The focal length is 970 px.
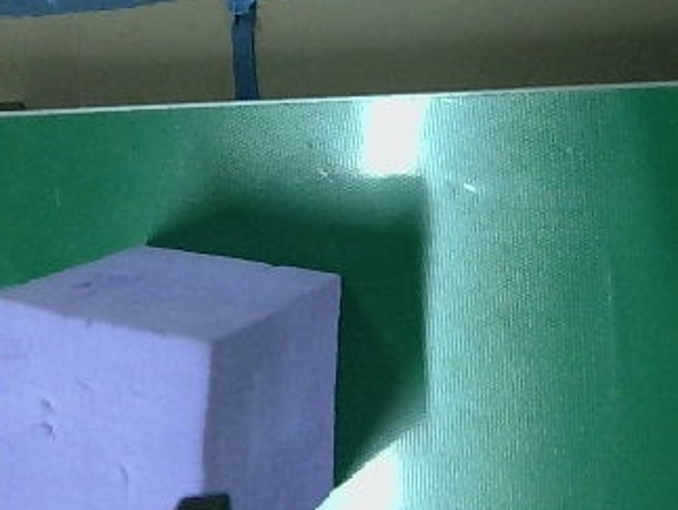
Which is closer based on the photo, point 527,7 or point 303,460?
point 303,460

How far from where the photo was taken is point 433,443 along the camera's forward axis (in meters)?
0.246

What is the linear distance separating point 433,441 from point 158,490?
0.067 m

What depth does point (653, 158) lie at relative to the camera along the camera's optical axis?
0.208m

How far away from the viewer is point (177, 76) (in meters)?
0.341

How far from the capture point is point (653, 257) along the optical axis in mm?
213

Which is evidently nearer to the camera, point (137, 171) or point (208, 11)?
point (137, 171)

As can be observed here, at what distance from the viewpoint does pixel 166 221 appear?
0.268m

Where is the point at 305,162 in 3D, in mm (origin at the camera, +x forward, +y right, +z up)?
(247, -8, 23)

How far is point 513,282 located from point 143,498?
94 millimetres

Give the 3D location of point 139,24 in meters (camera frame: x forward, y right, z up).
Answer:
(0.343, -0.069, 0.081)

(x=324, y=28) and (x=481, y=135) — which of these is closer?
(x=481, y=135)

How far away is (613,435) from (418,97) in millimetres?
92

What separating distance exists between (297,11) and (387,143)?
99 mm

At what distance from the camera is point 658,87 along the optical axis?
0.669 ft

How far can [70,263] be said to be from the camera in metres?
0.284

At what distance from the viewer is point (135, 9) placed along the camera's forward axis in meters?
0.343

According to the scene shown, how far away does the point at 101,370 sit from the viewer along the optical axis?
0.220 meters

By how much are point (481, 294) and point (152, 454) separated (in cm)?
8.2

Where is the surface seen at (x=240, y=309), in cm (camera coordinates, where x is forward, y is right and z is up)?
(22.6, -2.2, -1.2)

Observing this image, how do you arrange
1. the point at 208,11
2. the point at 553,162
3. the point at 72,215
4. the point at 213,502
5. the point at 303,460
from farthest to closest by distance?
1. the point at 208,11
2. the point at 72,215
3. the point at 303,460
4. the point at 553,162
5. the point at 213,502

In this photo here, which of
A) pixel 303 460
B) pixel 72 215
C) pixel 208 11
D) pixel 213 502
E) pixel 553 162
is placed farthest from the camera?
pixel 208 11

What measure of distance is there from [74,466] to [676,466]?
0.135 metres
